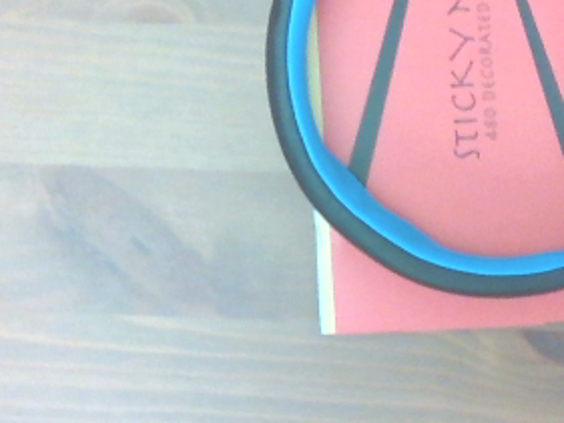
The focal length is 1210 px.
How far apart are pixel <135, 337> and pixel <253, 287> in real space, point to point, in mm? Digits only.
39
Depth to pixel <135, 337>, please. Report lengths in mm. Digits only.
374
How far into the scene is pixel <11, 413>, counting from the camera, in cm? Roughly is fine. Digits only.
37
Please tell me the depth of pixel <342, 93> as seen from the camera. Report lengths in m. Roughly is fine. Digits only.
0.37
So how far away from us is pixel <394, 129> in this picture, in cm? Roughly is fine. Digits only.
37
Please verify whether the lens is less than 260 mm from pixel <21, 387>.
No.
